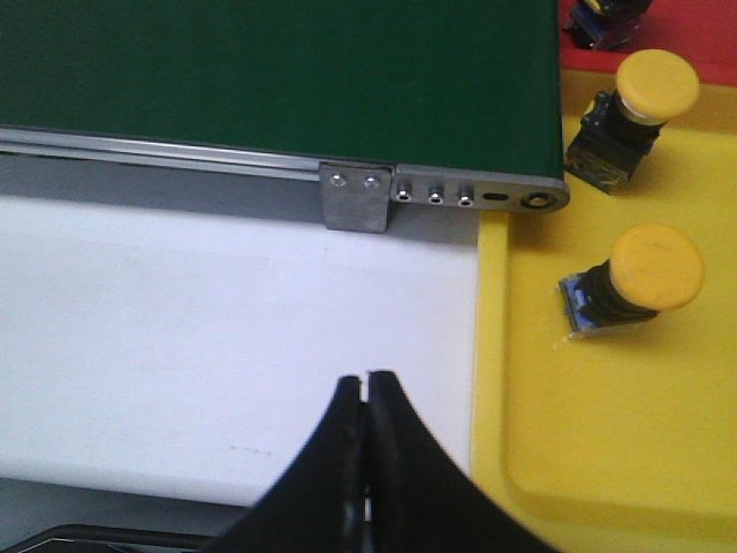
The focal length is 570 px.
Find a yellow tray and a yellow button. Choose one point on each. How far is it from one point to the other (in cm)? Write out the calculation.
Yellow tray: pixel (605, 434), depth ≈ 28.1 cm
Yellow button: pixel (656, 265), depth ≈ 23.3 cm
Difference in the image plane ≈ 8.3 cm
Depth difference = 28.1 − 23.3 = 4.8 cm
Distance = √(difference in the image plane² + depth difference²) = √(8.3² + 4.8²) = 9.6 cm
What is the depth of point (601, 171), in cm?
31.6
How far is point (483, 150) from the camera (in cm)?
25.9
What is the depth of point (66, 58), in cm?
26.8
